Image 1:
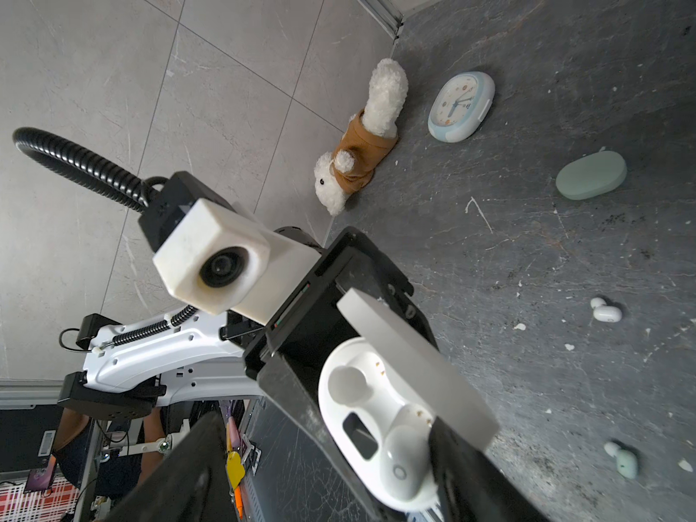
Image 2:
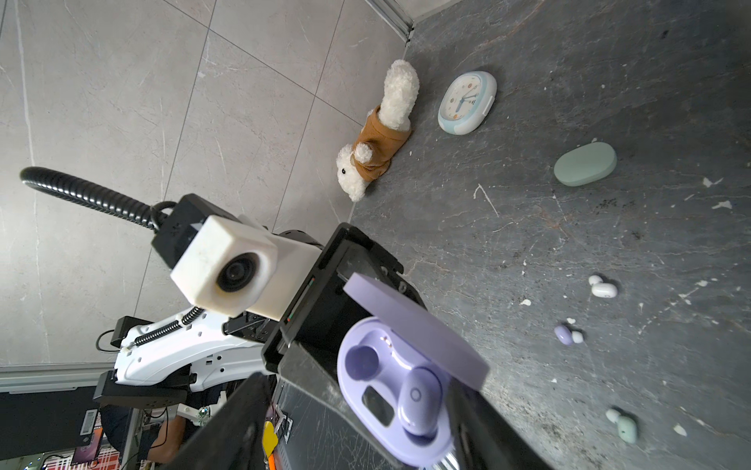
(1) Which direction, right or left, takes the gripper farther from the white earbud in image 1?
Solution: Left.
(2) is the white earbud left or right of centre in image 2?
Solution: Right.
